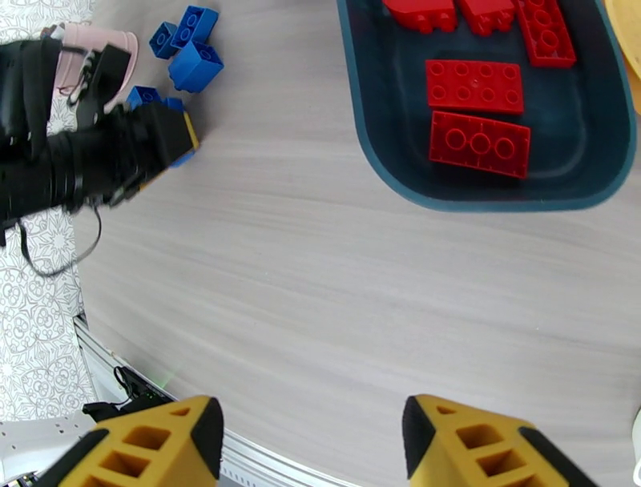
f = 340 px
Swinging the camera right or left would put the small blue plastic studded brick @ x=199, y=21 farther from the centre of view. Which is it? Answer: right
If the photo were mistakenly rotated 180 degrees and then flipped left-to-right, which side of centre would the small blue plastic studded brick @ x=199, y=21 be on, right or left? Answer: left
